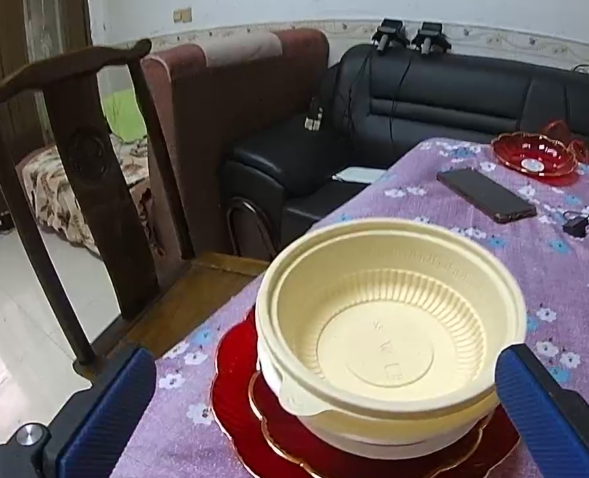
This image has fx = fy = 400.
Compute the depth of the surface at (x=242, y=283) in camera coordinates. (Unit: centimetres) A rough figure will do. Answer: Roughly 85 centimetres from the viewpoint.
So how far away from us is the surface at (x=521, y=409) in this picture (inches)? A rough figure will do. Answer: It's roughly 3 inches from the lens.
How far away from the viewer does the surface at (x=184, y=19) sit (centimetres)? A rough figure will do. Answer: Maybe 223 centimetres.
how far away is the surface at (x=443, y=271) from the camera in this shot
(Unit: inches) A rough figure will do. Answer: It's 10 inches away.
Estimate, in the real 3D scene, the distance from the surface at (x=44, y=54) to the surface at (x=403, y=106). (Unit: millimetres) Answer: They're about 2626 millimetres apart.
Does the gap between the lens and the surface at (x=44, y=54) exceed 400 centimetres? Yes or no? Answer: No.
